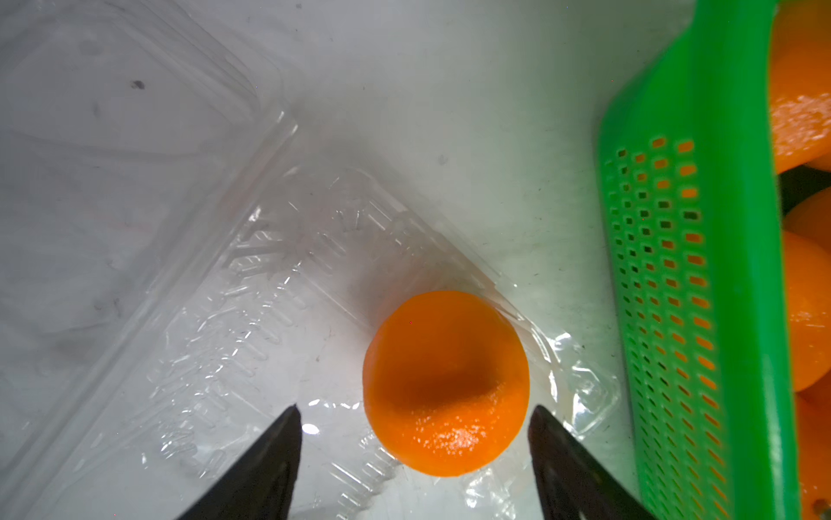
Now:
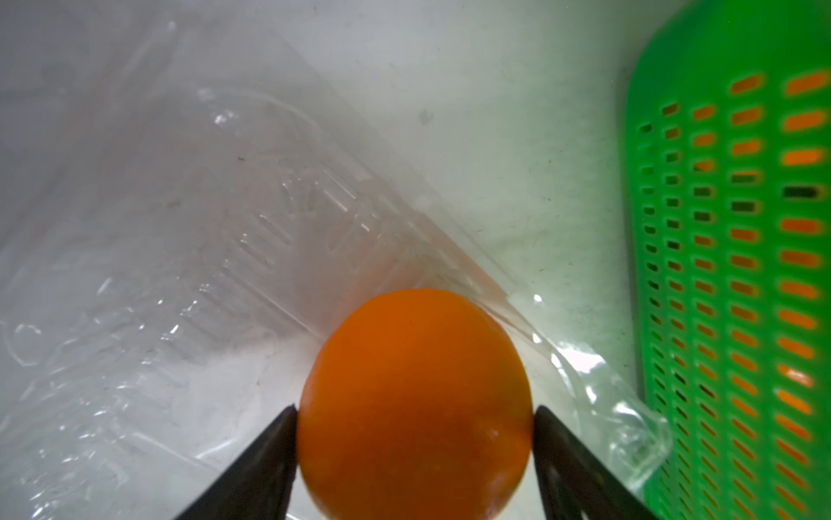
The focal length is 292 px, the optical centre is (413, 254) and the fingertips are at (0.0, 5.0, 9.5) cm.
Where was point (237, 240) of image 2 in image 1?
[306, 252]
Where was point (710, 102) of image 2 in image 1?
[642, 151]
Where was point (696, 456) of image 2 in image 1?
[662, 423]
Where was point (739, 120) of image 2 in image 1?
[658, 165]
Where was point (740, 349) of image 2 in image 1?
[675, 329]
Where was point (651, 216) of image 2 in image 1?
[618, 231]
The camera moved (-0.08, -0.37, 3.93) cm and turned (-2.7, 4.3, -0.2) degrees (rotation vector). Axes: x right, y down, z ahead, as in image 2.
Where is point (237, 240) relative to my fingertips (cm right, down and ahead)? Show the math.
Match in image 1: (306, 252)
Lens distortion: small
With the camera's turn undone = (306, 252) rotated by (2.7, -4.3, 0.2) degrees = (280, 238)
Disparity in x = 280 - 237 = 43 px
Pixels from centre = 280 - 413 = -133 px
Depth = (focal length * move right - pixels from centre * move ahead) / disparity = (292 * (-0.08) - (-133) * 3.93) / 43 = (-23.36 - (-522.69)) / 43 = 499.33 / 43 = 11.6 cm
Right of the camera = (x - centre x) * depth / focal length = (237 - 413) * 11.6 / 292 = -7.0 cm
Down from the camera = (y - centre y) * depth / focal length = (240 - 254) * 11.6 / 292 = -0.6 cm
From the fingertips = (right, down, depth) - fingertips = (-7.0, -0.6, 11.6) - (0.0, 5.0, 9.5) = (-7.0, -5.6, 2.1) cm
Between the fingers? no
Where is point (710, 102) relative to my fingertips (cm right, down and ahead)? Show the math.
Match in image 1: (642, 151)
Lens distortion: small
With the camera's turn undone = (642, 151) rotated by (2.7, -4.3, 0.2) degrees = (612, 142)
Disparity in x = 612 - 710 = -98 px
Pixels from centre = 612 - 413 = 199 px
Depth = (focal length * move right - pixels from centre * move ahead) / disparity = (292 * (-0.08) - 199 * 3.93) / (-98) = (-23.36 - 782.07) / (-98) = -805.43 / (-98) = 8.2 cm
Right of the camera ~ 8.4 cm
Down from the camera ~ -4.0 cm
From the fingertips = (right, down, depth) - fingertips = (8.4, -4.0, 8.2) - (0.0, 5.0, 9.5) = (8.4, -9.0, -1.3) cm
Between the fingers? no
